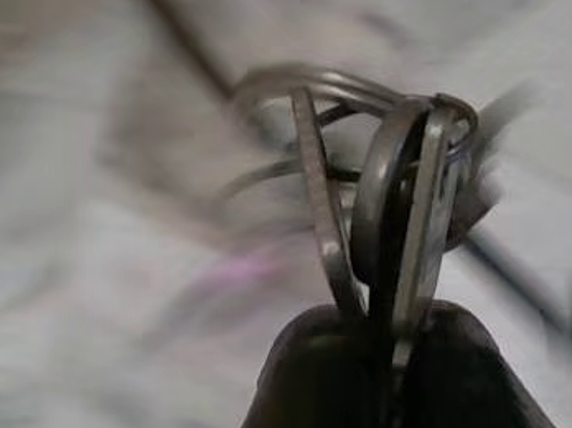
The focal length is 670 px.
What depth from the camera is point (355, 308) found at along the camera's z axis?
80 millimetres

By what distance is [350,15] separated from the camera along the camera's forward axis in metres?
0.718

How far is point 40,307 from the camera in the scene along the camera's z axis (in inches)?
30.56

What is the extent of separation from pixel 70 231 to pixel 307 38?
13.43 inches

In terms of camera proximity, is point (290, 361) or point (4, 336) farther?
point (4, 336)

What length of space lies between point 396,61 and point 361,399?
0.657 m

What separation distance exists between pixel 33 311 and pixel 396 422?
770 mm

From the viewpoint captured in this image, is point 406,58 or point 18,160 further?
point 18,160

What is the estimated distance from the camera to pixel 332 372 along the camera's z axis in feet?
0.230

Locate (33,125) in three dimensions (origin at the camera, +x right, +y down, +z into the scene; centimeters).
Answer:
(-29.0, -10.0, 81.5)

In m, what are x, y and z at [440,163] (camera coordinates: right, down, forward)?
(0.019, -0.006, 0.082)

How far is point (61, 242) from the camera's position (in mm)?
781

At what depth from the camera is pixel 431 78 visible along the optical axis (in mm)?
678

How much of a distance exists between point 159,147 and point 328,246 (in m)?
0.696

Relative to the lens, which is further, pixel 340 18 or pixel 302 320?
pixel 340 18

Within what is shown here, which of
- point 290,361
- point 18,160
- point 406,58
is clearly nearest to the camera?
point 290,361

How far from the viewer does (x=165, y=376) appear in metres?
0.717

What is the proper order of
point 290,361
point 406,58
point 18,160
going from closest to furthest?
1. point 290,361
2. point 406,58
3. point 18,160

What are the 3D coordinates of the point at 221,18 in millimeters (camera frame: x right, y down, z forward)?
(-68, -213, 764)

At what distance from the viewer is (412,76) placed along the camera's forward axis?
2.241 feet

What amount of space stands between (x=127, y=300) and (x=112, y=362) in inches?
2.77

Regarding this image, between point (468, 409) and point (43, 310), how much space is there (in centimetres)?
77.2

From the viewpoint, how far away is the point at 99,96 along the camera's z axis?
2.606 ft
